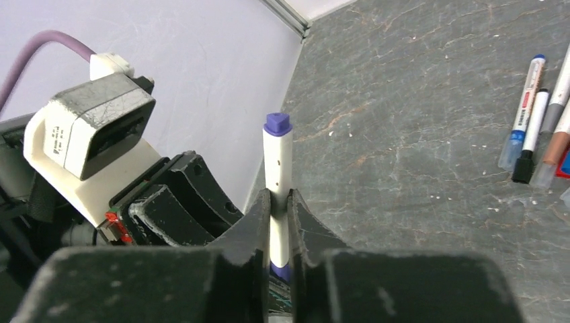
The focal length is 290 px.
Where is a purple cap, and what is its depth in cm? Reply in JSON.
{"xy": [277, 127], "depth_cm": 12.8}
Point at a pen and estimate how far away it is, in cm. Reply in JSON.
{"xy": [515, 138], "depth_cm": 30.2}
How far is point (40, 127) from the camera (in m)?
0.141
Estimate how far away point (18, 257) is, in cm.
19.0
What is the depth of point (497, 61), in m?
0.356
